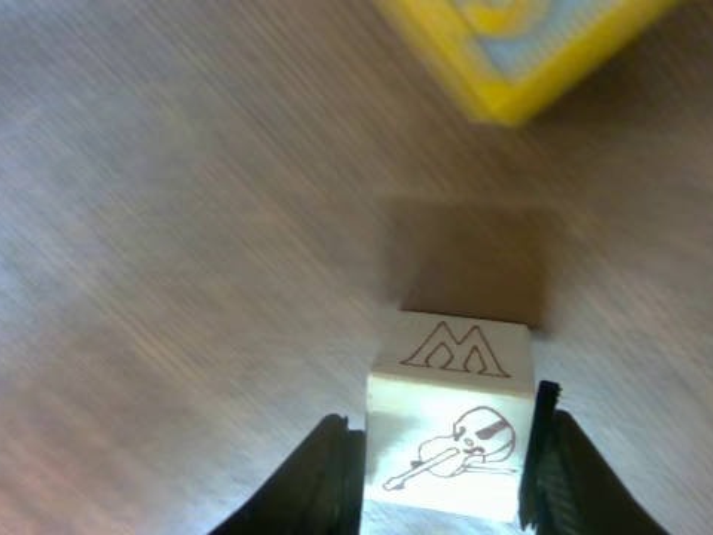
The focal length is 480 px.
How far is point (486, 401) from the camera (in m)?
0.086
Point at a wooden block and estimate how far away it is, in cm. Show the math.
Location: (452, 384)
Opposite edges: (366, 402), (530, 425)
Apparent size = sqrt((530 - 366)**2 + (425 - 402)**2) = 166 px
True size ~ 3.0 cm
Depth = focal length * true size / apparent size = 480 * 3.0 / 166 = 8.7 cm
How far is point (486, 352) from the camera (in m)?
0.099
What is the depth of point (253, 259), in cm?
11.8
